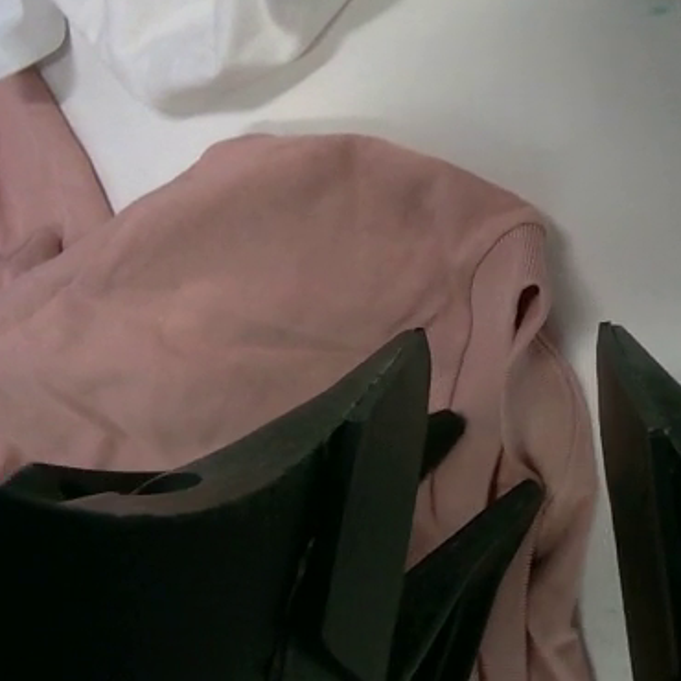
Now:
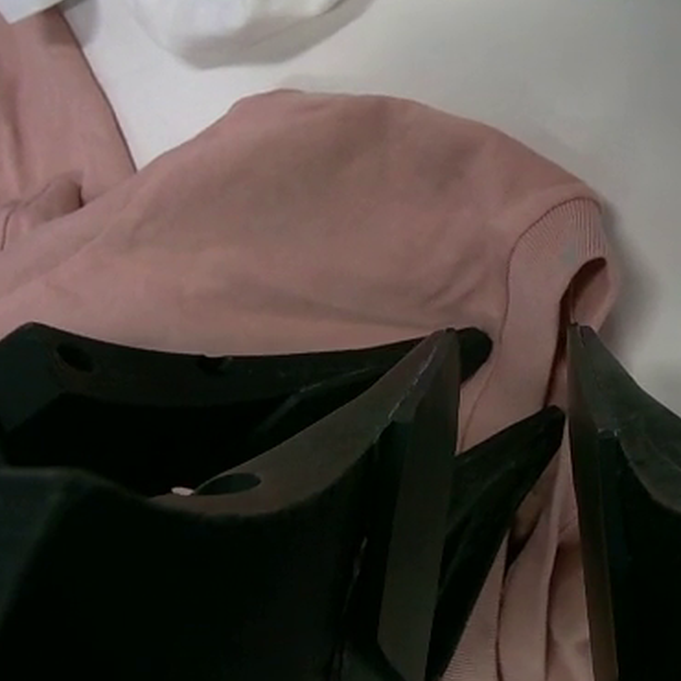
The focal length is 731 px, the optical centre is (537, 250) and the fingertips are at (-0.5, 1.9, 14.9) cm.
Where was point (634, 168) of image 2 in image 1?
[583, 191]
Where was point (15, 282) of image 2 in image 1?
out of view
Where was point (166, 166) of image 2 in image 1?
[142, 209]
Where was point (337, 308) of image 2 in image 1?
[309, 336]
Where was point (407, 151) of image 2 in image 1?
[372, 185]
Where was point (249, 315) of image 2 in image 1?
[226, 348]
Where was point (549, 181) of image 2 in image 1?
[503, 207]
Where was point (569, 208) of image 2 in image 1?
[521, 233]
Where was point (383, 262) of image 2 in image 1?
[352, 291]
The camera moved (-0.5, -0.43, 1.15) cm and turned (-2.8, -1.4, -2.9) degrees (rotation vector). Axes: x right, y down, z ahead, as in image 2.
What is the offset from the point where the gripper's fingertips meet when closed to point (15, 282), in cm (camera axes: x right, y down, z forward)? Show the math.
In image 1: out of view, so can't triangulate
Estimated depth ~ 25.0 cm
Right of the camera ~ -18.1 cm
Down from the camera ~ 1.1 cm
From the fingertips = (right, down, depth) - fingertips = (-18.1, 1.1, 25.0) - (-0.5, 1.9, 14.9) = (-17.6, -0.8, 10.1) cm
Would the fingertips close on that exact spot? no
